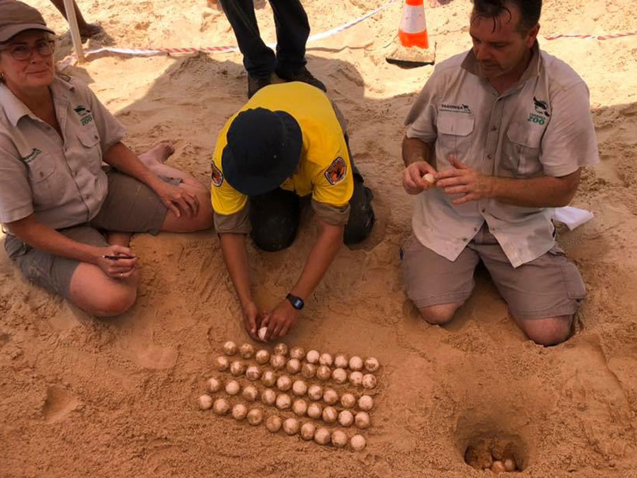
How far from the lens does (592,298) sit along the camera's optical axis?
8.66 ft

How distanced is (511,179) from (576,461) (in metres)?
1.09

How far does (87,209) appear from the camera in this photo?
263 cm

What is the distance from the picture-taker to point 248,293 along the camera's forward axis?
2648 millimetres

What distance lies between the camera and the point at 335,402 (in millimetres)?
2507

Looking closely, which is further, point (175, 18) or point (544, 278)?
point (175, 18)

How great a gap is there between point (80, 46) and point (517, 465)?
4306 millimetres

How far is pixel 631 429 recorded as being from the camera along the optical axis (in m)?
2.19

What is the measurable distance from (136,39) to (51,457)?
3.89m

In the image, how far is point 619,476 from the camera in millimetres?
2054

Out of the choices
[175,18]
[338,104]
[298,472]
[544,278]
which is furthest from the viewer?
[175,18]

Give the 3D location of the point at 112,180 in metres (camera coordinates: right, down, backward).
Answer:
(-1.02, -0.29, -2.86)

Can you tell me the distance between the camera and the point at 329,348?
2.69 meters

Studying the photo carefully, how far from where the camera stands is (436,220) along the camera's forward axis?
271 cm

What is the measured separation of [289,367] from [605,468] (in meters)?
1.28

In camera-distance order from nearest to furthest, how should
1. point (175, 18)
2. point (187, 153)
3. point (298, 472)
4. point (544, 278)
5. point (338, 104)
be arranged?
point (298, 472)
point (544, 278)
point (187, 153)
point (338, 104)
point (175, 18)

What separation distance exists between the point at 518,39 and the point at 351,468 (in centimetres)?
169

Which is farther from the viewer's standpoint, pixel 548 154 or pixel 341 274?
pixel 341 274

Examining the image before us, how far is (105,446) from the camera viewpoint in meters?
2.18

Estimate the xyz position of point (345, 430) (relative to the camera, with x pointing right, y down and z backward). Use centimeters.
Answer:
(11, 78, -239)

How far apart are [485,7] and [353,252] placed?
4.37 feet

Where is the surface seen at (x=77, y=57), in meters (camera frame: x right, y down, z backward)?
(-1.93, -1.46, -4.64)

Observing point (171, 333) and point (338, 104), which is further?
point (338, 104)
